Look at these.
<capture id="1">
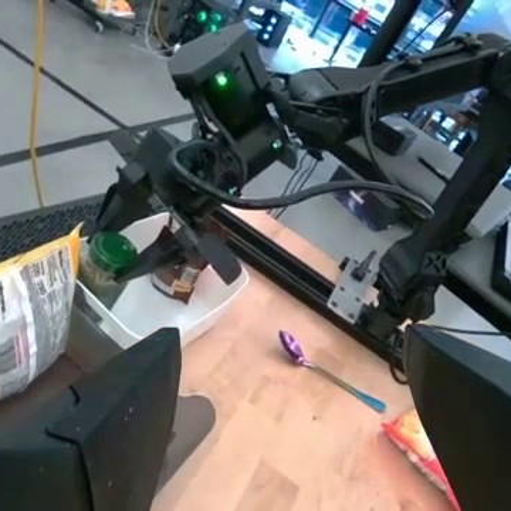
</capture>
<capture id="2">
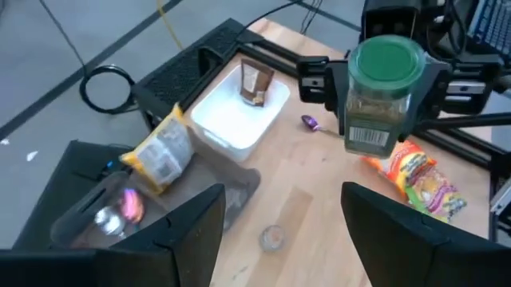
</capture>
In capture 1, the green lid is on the left.
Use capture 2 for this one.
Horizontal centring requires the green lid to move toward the left.
